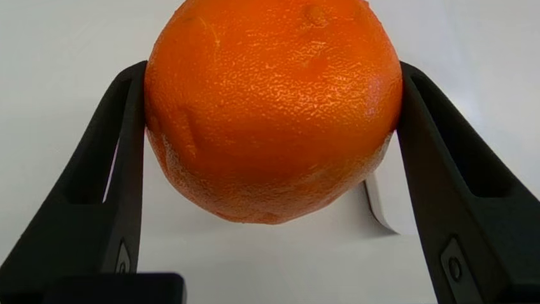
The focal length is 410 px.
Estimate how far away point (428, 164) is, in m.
0.093
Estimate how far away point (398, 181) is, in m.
0.202
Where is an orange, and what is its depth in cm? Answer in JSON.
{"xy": [274, 76], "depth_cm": 8.9}
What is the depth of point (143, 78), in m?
0.114
